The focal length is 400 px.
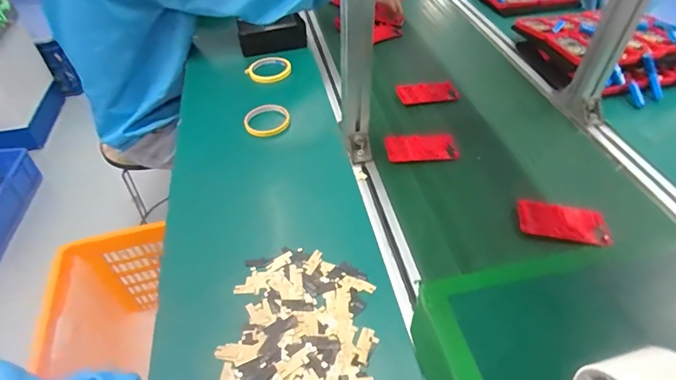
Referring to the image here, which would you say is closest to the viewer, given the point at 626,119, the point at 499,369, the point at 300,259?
the point at 499,369

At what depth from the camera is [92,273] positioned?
104.9 centimetres

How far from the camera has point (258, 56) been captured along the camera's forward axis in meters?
0.930

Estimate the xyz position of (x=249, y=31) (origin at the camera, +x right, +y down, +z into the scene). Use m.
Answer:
(-0.199, -0.355, 0.888)

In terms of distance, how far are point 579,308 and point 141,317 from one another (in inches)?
47.86

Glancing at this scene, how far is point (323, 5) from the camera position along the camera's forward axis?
96.2 centimetres

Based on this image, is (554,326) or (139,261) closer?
(554,326)

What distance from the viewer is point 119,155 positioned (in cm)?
108.7

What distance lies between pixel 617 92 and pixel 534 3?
1.403 ft

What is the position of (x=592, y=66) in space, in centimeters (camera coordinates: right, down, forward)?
(44.3, -21.6, 68.9)

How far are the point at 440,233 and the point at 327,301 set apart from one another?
268mm

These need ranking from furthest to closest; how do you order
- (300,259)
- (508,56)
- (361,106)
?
(508,56) > (361,106) > (300,259)

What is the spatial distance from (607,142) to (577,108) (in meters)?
0.084

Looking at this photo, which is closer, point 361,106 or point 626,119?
point 361,106

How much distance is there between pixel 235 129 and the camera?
76.8 cm

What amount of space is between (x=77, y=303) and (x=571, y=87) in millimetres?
1286

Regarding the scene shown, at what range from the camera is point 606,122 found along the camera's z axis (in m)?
0.728

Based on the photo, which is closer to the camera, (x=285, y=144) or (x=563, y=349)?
(x=563, y=349)

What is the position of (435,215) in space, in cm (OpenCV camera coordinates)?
(16.6, 4.3, 67.6)

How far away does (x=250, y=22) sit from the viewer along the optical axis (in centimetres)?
88.1

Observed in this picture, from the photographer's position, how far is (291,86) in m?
0.867

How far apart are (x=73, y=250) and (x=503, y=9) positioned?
1280mm

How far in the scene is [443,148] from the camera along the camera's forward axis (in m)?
0.682
